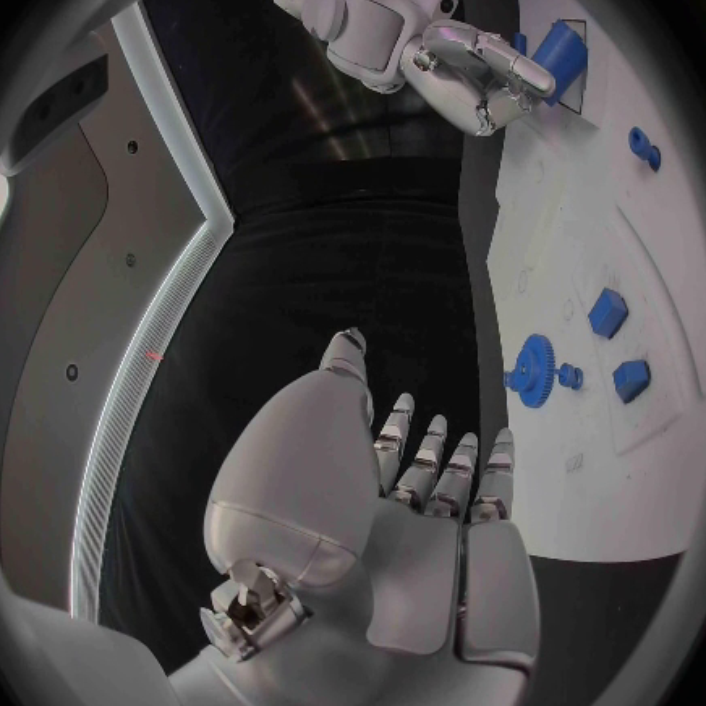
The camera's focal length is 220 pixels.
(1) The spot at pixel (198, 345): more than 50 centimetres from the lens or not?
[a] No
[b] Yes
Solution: b
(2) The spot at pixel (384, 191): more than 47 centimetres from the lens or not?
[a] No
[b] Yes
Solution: b
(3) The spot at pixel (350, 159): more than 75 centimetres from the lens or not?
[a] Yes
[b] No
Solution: a
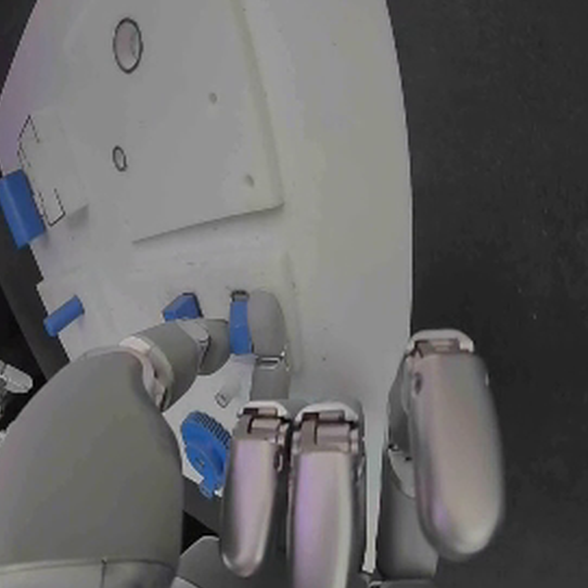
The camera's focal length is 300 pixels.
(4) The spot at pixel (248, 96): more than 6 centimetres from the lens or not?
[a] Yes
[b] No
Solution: a
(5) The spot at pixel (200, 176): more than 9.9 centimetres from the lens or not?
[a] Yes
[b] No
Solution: a
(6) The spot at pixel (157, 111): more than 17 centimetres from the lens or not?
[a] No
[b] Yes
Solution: a
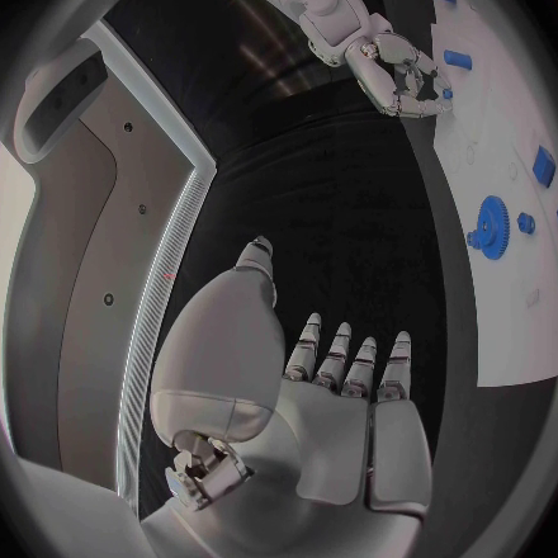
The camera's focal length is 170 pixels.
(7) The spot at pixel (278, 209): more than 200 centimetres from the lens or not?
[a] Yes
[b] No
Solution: b
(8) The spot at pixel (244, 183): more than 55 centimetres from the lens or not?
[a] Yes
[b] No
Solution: a
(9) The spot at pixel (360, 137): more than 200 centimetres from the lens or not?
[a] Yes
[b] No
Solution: b
